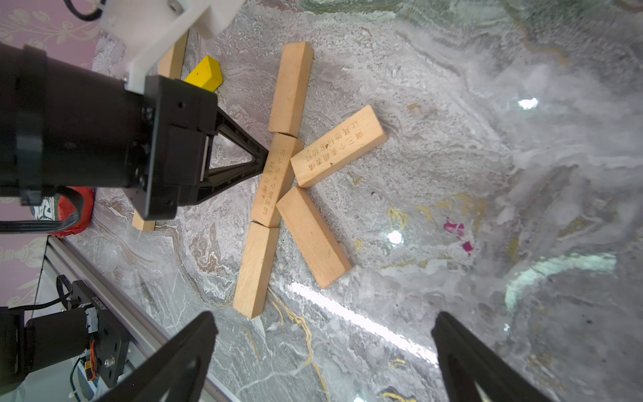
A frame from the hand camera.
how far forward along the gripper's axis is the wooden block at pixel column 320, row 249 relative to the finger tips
0.073 m
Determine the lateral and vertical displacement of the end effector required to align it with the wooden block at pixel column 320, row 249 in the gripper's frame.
left by 0.002 m; down by 0.020 m
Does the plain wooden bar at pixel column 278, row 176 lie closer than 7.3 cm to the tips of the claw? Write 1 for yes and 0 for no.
0
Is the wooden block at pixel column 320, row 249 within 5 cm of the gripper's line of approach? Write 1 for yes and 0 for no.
1
